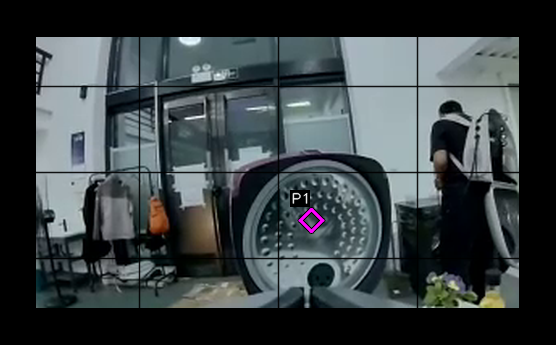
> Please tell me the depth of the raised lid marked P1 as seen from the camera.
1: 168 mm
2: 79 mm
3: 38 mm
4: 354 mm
4
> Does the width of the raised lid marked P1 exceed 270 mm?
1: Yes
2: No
2
